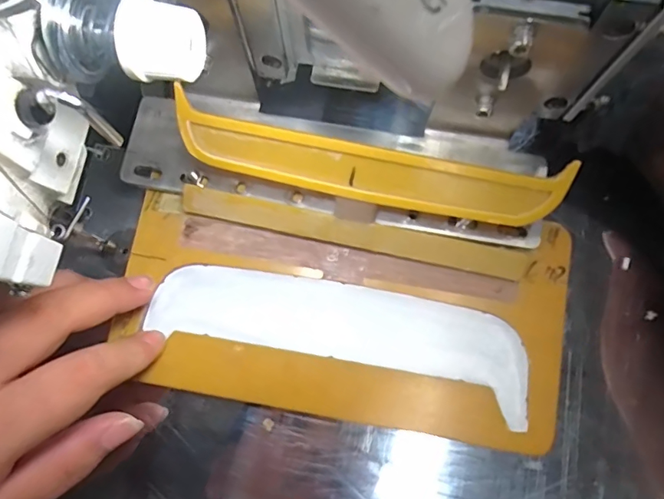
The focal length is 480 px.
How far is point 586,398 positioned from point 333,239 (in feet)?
0.491

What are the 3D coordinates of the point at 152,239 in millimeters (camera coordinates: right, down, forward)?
(-95, -5, 252)

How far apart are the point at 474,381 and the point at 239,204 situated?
14.8cm

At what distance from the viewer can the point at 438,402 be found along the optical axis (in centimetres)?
23.9

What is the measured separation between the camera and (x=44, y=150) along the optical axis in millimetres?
149

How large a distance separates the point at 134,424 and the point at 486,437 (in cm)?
16.9

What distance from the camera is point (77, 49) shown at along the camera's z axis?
4.68 inches

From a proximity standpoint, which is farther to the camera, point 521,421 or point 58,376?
point 521,421

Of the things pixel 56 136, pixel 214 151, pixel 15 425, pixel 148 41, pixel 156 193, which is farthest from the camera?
pixel 156 193

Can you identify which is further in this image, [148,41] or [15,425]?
[15,425]

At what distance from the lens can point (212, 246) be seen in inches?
9.99

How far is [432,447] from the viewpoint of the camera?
0.237 metres

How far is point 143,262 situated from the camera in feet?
0.817

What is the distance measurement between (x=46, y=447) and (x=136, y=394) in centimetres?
6.6

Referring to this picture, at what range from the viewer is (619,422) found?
235 mm

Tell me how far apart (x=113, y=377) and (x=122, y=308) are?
3.2cm

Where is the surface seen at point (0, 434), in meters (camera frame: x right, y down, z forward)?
(-0.122, 0.068, 0.175)

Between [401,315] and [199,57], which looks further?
[401,315]

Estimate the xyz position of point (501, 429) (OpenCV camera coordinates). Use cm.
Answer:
(8.3, 8.8, 23.3)

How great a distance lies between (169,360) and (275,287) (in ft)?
0.211

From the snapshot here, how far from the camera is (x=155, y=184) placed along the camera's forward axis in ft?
0.827

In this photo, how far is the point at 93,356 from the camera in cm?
20.2

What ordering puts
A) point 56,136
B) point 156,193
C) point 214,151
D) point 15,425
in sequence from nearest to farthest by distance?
point 56,136 < point 15,425 < point 214,151 < point 156,193
